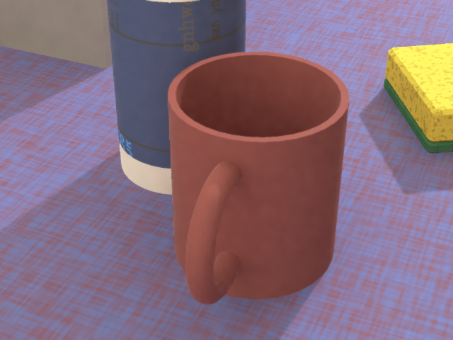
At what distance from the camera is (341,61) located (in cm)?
49.5

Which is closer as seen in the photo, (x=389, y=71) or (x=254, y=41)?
(x=389, y=71)

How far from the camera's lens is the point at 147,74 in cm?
35.0

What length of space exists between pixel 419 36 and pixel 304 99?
0.213m

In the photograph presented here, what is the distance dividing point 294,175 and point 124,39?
0.104 meters

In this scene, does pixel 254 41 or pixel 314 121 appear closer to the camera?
pixel 314 121

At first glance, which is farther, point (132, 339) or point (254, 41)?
point (254, 41)

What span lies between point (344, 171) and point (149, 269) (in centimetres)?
11.5

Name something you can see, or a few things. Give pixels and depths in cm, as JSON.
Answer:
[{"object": "mug", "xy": [262, 173], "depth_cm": 29.1}]

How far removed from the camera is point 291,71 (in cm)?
33.8

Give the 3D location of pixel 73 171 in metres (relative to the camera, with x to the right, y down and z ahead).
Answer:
(-0.075, 0.001, 0.399)

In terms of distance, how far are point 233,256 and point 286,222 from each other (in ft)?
0.082

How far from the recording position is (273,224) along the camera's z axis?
0.305 metres

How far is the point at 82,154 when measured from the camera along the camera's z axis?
1.351ft

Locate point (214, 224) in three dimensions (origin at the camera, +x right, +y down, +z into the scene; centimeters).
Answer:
(-0.4, 1.8, 27.2)

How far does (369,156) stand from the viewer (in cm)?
41.1

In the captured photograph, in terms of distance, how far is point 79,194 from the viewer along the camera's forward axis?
384 mm

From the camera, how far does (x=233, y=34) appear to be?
0.350 meters
